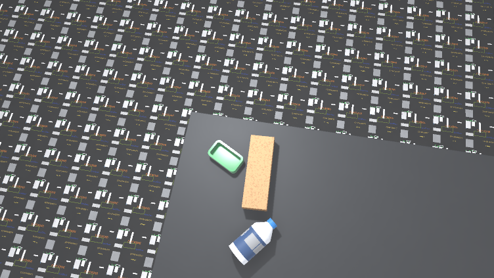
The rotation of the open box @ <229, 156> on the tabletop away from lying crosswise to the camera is 37°.
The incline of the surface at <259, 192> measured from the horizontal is 0°.
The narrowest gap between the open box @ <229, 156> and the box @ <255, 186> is 0.6 inches.
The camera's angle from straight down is 17°.
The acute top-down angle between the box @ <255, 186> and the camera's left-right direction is 83°.
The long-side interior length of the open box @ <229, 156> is 3.5 inches.
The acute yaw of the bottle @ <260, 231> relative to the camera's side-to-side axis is 40°.
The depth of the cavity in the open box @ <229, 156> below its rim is 0.9 inches.
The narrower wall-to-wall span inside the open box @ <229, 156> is 1.7 inches.
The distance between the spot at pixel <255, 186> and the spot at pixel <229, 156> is 5.3 inches.
